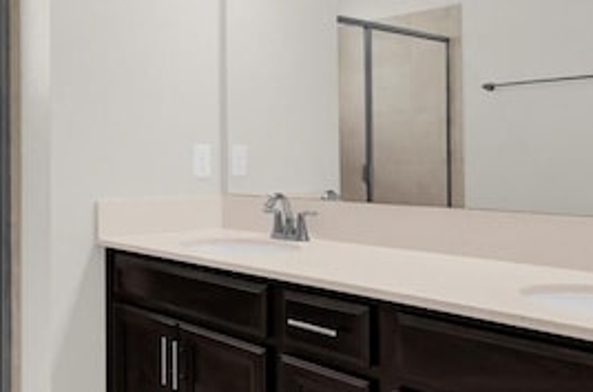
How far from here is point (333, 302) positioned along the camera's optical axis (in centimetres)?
162

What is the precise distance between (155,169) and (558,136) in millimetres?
1288

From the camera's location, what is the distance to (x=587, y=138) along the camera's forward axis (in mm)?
1832

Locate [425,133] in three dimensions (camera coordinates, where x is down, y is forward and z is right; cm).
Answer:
(-19, 214, 37)

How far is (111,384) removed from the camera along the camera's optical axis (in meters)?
2.31

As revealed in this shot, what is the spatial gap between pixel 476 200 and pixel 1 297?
5.43 feet

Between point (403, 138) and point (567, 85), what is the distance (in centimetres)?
48

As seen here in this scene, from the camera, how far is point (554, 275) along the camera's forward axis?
5.94ft

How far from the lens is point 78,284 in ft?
7.42

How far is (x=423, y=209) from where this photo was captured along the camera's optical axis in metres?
2.15

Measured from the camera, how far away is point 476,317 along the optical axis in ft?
4.53

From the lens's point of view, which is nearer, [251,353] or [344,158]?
[251,353]

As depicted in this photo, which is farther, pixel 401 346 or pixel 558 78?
pixel 558 78

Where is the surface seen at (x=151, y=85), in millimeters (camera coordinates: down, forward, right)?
(-403, 2418, -529)

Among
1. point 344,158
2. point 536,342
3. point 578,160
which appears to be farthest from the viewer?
point 344,158

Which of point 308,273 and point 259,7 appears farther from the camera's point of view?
point 259,7

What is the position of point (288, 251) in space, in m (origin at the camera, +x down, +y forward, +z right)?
(0.17, 2.20, -0.04)

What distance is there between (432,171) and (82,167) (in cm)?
111

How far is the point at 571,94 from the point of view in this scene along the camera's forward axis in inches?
73.1

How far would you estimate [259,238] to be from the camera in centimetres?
244

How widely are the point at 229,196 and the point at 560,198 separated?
120cm

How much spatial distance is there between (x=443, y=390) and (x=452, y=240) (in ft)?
2.32

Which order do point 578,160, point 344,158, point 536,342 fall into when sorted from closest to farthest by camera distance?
1. point 536,342
2. point 578,160
3. point 344,158
